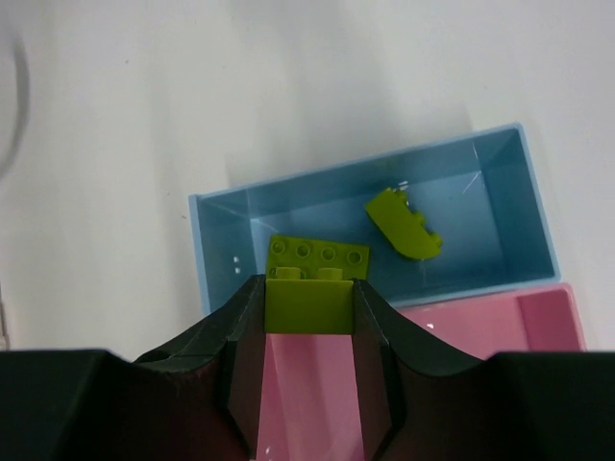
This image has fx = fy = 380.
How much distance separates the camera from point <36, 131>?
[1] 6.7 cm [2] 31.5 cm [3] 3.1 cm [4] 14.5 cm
2
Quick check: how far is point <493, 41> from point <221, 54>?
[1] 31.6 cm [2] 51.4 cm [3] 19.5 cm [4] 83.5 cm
3
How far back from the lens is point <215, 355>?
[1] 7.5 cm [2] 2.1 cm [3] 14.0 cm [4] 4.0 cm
1
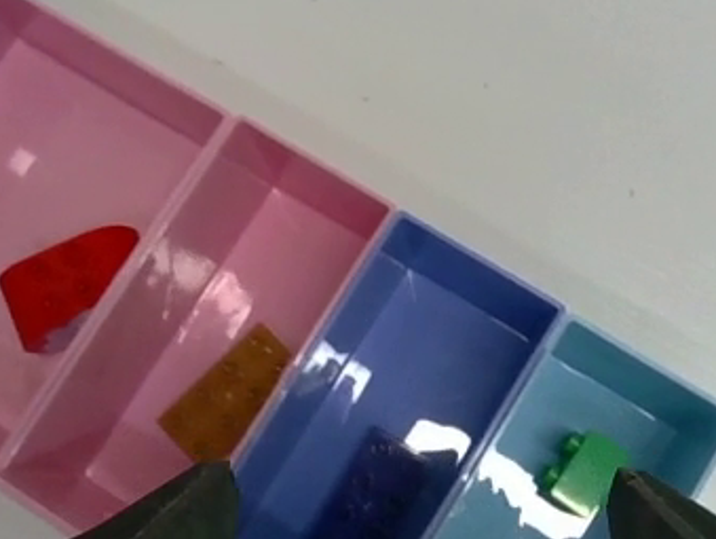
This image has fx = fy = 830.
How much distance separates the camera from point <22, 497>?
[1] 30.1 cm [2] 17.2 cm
1
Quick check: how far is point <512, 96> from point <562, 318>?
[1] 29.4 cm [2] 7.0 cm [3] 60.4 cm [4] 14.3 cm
4
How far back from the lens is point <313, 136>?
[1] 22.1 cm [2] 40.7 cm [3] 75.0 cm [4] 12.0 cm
2
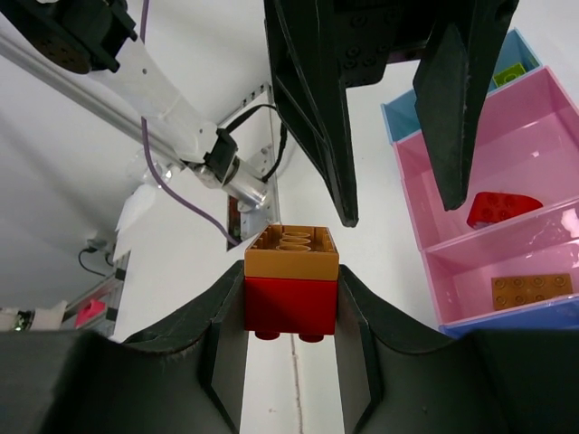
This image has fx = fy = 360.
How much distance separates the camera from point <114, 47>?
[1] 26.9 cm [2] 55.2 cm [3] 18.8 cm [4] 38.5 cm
4
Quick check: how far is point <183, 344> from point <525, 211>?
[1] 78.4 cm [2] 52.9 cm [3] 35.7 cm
3
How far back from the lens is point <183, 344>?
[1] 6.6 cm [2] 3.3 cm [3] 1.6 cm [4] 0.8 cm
1
